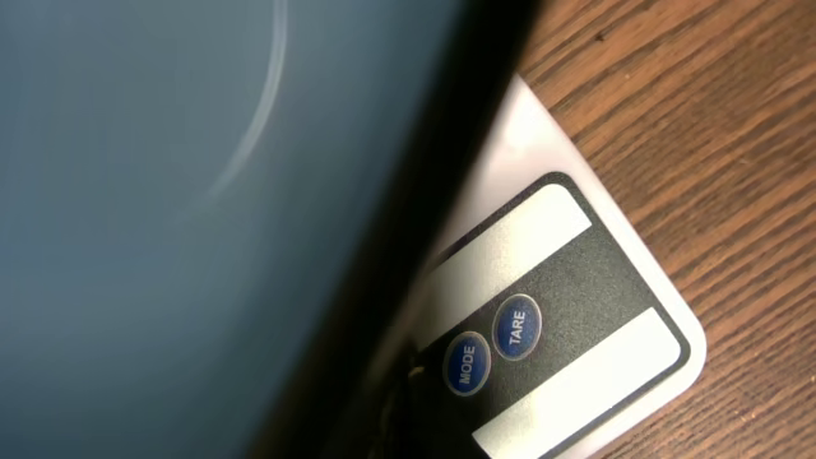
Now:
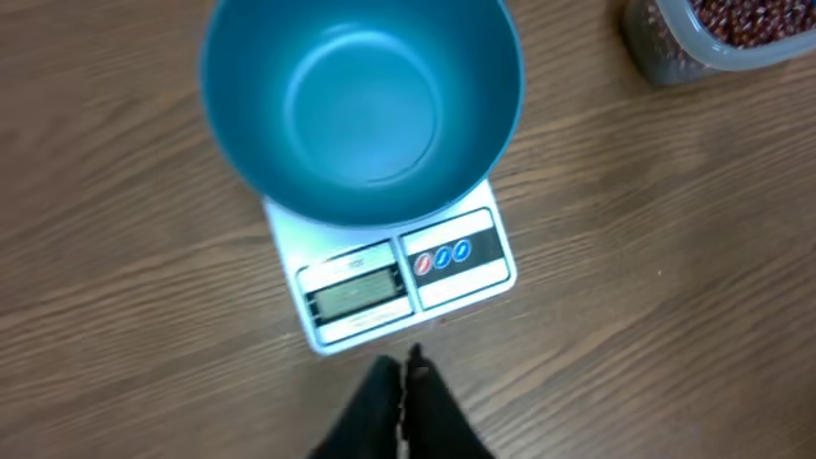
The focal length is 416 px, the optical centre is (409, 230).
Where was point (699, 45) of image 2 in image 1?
out of view
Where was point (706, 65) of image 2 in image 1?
out of view
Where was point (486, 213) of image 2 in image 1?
[560, 193]
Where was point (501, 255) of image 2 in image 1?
[645, 301]
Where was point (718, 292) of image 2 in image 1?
out of view
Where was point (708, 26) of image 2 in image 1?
out of view
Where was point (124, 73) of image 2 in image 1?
out of view
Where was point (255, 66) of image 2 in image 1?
out of view
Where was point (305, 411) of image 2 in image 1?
out of view
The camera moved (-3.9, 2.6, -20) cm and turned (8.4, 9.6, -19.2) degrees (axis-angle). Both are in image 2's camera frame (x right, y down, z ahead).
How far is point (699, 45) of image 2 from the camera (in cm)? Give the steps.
Same point in image 1: out of view, so can't triangulate
Depth ≈ 26.9 cm
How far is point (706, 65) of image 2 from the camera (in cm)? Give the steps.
Same point in image 1: out of view, so can't triangulate
Depth ≈ 27.6 cm
